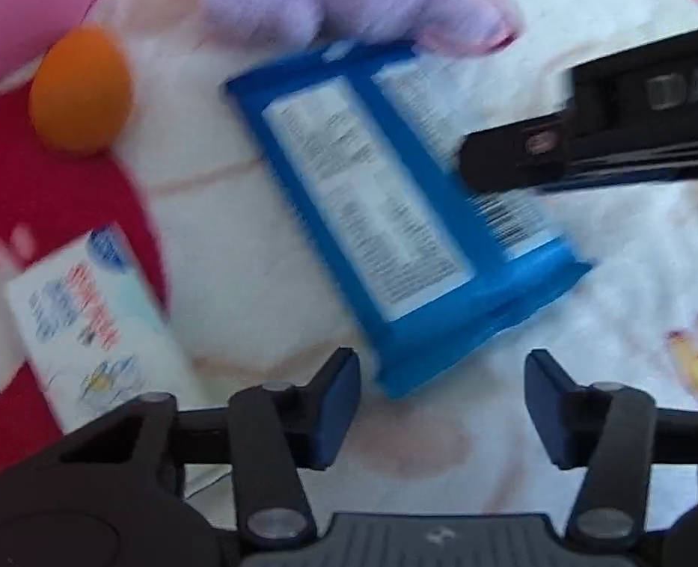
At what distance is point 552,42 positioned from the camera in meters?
0.238

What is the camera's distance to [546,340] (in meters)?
0.180

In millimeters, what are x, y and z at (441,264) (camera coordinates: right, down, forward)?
(28, -6, 168)

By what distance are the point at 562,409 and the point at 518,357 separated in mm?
79

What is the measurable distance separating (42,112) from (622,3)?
0.963 ft

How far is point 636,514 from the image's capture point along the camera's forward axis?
60mm

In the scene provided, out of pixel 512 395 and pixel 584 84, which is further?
pixel 512 395

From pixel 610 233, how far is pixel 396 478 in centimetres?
12.4

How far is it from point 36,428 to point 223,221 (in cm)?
9.4

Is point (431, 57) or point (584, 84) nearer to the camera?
point (584, 84)

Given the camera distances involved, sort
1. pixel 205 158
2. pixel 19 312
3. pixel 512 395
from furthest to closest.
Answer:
1. pixel 205 158
2. pixel 512 395
3. pixel 19 312

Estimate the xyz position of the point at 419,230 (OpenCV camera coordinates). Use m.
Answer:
(0.022, -0.017, 0.172)

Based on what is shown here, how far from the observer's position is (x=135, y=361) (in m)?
0.151

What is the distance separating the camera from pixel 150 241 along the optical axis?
182mm

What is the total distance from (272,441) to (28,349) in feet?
0.340

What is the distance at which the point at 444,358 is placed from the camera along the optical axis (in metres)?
0.163

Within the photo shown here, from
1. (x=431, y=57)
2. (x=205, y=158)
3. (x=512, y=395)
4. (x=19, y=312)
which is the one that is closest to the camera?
(x=19, y=312)

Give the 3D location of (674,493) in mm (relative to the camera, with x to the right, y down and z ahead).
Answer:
(108, 76, 160)

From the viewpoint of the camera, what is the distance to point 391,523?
64 mm

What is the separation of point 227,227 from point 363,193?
0.048 meters

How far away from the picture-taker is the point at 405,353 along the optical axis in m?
0.162

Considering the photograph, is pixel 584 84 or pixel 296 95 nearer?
pixel 584 84

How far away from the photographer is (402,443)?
163mm
